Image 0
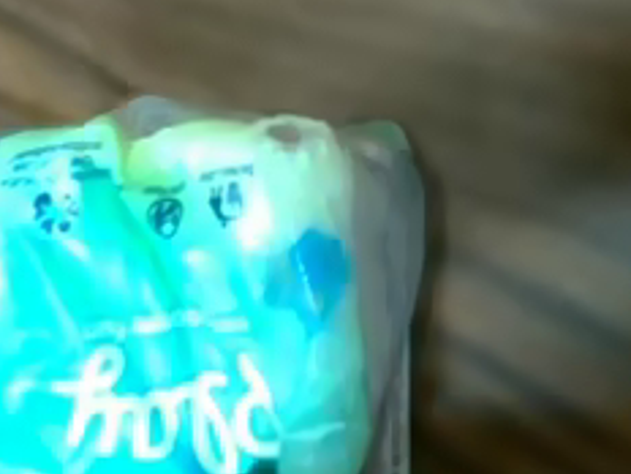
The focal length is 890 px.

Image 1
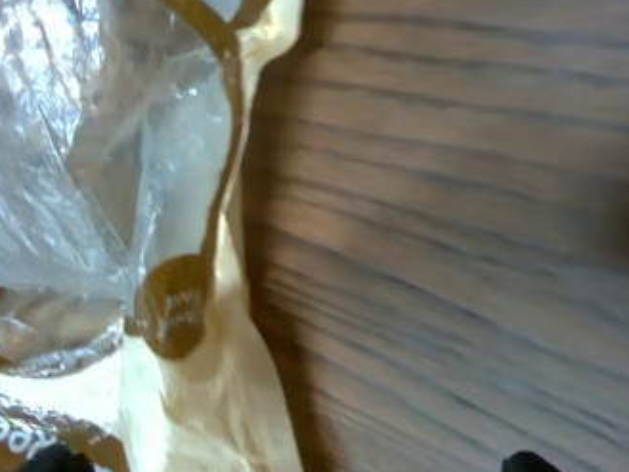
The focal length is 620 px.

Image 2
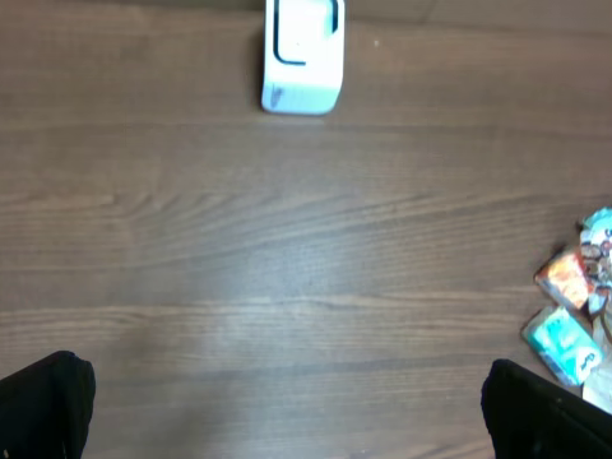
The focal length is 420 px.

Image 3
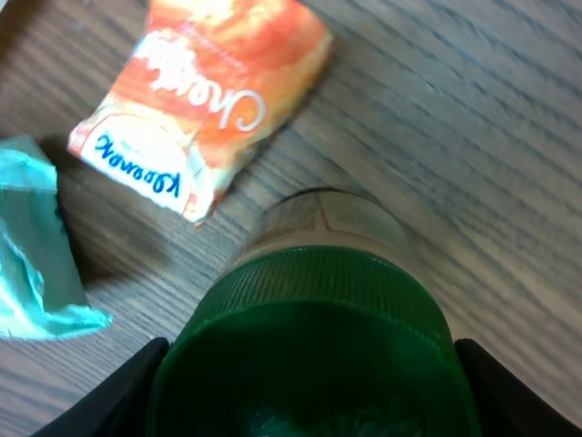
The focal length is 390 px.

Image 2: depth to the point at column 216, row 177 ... 47 centimeters.
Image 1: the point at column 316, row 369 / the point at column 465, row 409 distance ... 4 centimeters.
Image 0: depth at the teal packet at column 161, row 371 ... 9 centimeters.
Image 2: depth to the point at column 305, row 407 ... 43 centimeters.
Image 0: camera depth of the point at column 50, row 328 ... 10 centimeters.
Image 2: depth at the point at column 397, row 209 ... 51 centimeters.
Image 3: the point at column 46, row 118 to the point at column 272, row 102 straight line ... 9 centimeters.
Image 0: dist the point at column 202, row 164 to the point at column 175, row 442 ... 3 centimeters.
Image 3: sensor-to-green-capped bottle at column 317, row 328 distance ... 7 centimeters.
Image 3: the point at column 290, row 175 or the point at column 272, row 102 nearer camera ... The point at column 272, row 102.
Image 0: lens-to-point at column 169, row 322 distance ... 9 centimeters.
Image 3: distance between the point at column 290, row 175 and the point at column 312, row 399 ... 9 centimeters.
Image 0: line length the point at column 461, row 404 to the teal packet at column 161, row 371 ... 4 centimeters.
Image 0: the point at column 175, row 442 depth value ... 9 centimeters.
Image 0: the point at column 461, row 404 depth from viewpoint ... 11 centimeters.
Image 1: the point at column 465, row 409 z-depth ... 14 centimeters.
